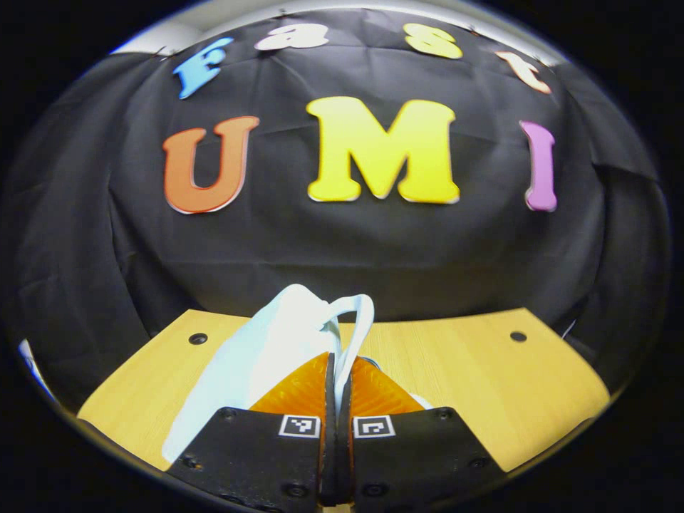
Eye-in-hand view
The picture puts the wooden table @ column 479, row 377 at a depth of 12.0 in.
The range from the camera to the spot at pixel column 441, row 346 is 16.4 in.
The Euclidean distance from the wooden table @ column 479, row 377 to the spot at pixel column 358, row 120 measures 25.8 in.
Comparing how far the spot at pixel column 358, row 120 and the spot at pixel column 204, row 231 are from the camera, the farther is the spot at pixel column 204, row 231.
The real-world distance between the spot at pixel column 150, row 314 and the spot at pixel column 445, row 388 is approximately 36.9 in.
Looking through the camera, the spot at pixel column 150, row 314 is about 23.5 in away.
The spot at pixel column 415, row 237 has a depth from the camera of 19.3 in.
